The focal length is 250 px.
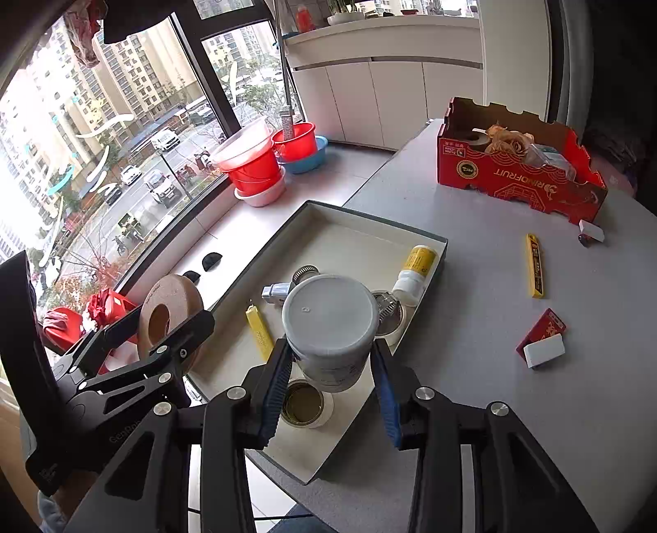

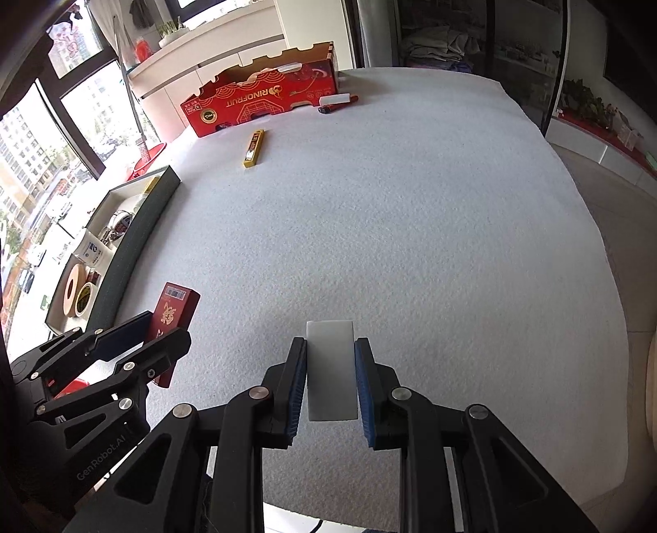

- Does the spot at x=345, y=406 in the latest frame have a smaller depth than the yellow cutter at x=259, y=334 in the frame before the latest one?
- yep
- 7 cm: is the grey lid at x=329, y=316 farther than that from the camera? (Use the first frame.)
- yep
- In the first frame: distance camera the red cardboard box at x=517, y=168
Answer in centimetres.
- ~26.1 cm
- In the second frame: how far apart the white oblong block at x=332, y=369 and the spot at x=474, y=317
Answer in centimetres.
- ~11.3 cm
